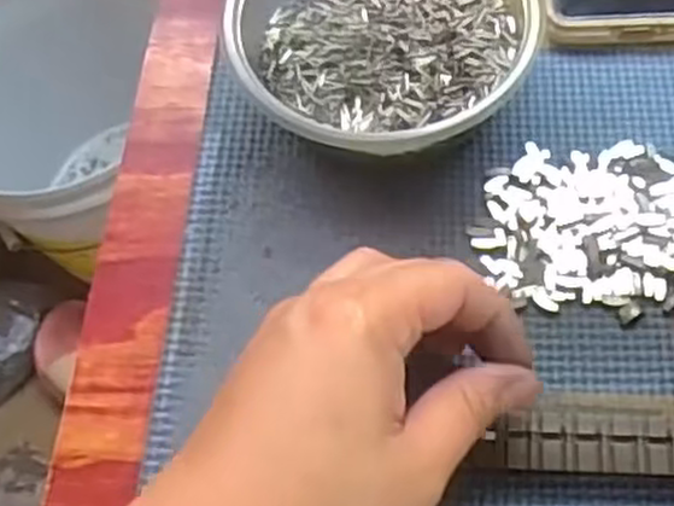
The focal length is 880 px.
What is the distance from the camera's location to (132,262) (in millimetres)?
354

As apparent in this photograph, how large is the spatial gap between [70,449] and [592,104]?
235 mm

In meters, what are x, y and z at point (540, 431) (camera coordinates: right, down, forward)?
(0.066, 0.058, 0.280)

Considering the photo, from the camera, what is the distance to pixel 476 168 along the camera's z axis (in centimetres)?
33.8

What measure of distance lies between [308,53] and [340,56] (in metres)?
0.01

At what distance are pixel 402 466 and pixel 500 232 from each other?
121mm

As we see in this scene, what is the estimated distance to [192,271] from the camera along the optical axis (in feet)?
1.10

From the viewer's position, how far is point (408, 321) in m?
0.24

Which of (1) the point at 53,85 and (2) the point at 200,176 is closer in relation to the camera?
(2) the point at 200,176

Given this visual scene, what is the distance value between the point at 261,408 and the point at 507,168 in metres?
0.16

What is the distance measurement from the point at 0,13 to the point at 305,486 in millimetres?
838

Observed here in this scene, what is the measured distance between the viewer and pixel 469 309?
258 millimetres

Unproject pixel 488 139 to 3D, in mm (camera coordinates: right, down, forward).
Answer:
(60, -45, 342)

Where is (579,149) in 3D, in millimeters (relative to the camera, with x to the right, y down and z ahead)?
(95, -41, 335)

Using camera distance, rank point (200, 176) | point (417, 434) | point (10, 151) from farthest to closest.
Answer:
point (10, 151)
point (200, 176)
point (417, 434)

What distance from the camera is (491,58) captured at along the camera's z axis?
32.0cm

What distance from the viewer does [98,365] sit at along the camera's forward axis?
0.33 m

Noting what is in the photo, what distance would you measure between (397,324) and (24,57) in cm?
82.6

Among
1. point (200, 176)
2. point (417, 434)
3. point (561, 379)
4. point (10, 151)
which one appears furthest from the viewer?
point (10, 151)

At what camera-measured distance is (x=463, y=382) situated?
10.04 inches

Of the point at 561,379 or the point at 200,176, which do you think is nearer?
the point at 561,379

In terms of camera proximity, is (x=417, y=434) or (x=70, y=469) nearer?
(x=417, y=434)

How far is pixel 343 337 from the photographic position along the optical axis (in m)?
0.23
